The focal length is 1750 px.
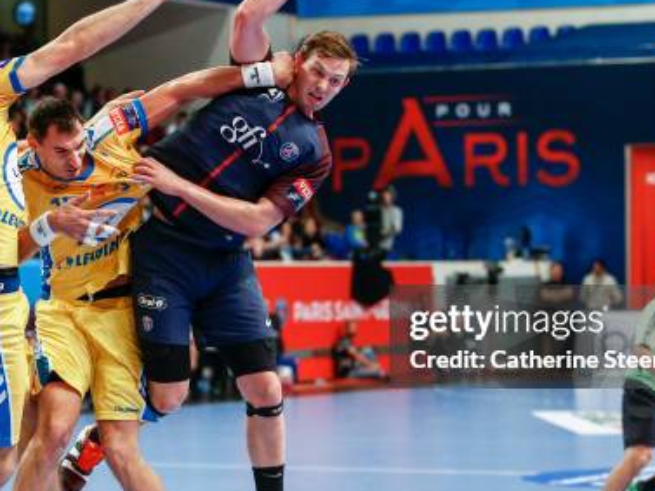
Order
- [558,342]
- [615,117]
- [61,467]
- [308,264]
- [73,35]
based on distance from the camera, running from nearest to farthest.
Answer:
[73,35] → [61,467] → [558,342] → [308,264] → [615,117]

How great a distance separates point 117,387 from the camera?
7846 mm

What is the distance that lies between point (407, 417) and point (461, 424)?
3.51 feet

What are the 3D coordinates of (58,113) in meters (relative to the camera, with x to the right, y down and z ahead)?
(-1.21, -0.59, 7.84)

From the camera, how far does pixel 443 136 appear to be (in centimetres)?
3318

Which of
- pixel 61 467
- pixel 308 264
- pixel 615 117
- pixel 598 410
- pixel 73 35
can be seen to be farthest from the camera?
pixel 615 117

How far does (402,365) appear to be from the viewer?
77.6ft

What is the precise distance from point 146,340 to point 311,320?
16587mm

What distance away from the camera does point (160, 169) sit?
755 centimetres

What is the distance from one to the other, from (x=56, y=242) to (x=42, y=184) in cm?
28

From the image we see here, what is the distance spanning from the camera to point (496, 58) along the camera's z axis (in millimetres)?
32611

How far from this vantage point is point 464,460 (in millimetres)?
14899

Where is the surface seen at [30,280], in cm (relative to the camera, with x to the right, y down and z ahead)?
(-343, 40, 2013)

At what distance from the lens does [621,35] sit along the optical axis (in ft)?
105

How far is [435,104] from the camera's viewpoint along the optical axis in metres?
33.2

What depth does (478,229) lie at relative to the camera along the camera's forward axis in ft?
109

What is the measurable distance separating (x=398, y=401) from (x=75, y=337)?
14.4 metres

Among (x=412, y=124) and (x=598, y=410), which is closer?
(x=598, y=410)

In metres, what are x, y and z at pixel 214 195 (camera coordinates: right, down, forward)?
(-0.50, -0.22, 7.76)

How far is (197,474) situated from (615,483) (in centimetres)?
428

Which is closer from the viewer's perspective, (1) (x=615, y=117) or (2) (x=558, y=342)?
(2) (x=558, y=342)

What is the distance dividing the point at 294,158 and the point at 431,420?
38.3 feet

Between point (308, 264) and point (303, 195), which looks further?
point (308, 264)
